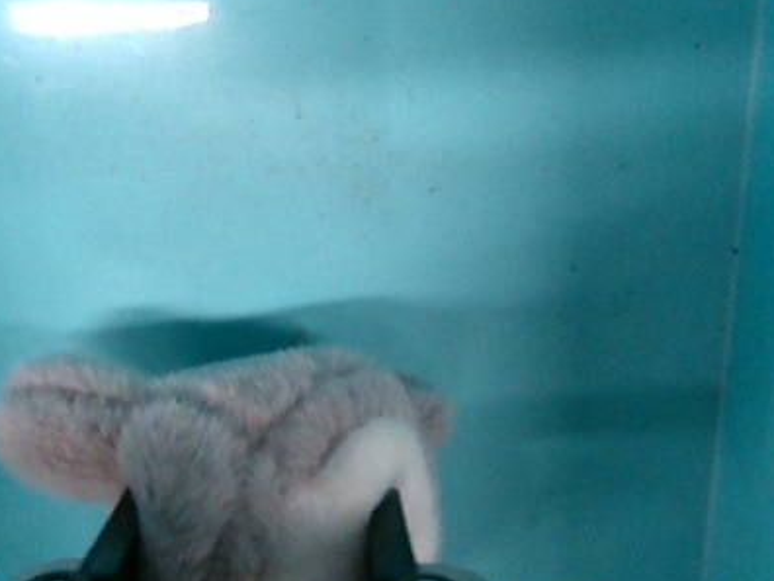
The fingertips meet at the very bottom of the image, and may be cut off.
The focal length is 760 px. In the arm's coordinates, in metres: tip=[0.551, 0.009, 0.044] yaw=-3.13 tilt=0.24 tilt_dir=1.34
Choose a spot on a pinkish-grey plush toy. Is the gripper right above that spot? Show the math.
Pinkish-grey plush toy: pixel (243, 466)
Where the gripper would land: (259, 555)
Error right in the image ≈ 0.000 m
Error up in the image ≈ 0.033 m
Image right, in the arm's axes = (cos(yaw), sin(yaw)) = (cos(-3.13), sin(-3.13)) = (-1.000, -0.012)
Image up, in the arm's axes = (-sin(yaw), cos(yaw)) = (0.012, -1.000)
Move = error right * image right + error up * image up = 0.000 * (-1.000, -0.012) + 0.033 * (0.012, -1.000) = (0.000, -0.033) m
Target = tip + move = (0.551, 0.009) + (0.000, -0.033) = (0.551, -0.024) m
Length of the move = sqrt(0.000^2 + (-0.033)^2) = 0.033 m
Lined up (within 0.02 m)? 0.033 >= 0.02, so no
